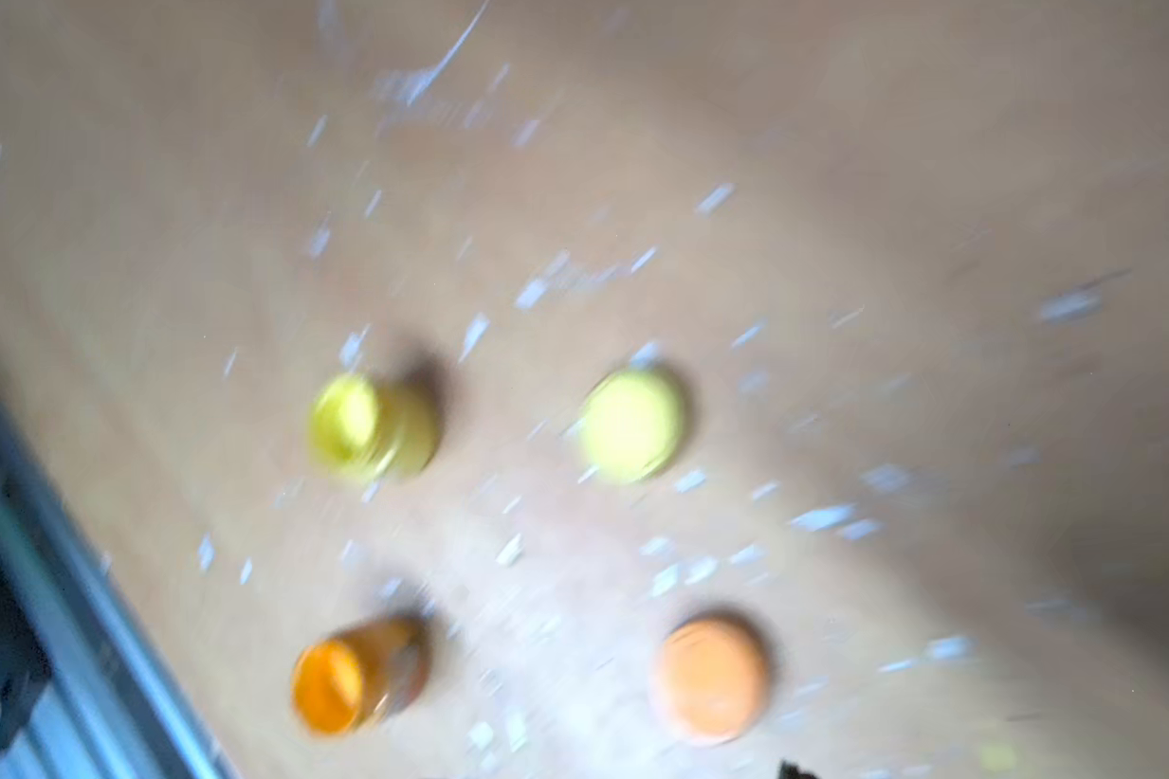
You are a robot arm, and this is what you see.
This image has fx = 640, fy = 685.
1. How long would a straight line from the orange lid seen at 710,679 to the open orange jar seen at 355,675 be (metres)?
~0.115 m
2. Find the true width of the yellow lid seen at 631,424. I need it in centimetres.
~3.4 cm
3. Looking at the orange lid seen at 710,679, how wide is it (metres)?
~0.039 m
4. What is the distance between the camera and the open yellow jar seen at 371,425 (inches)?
~8.5 in
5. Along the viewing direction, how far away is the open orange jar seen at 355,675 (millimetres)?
~209 mm
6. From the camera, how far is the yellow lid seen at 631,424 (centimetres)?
~20.4 cm
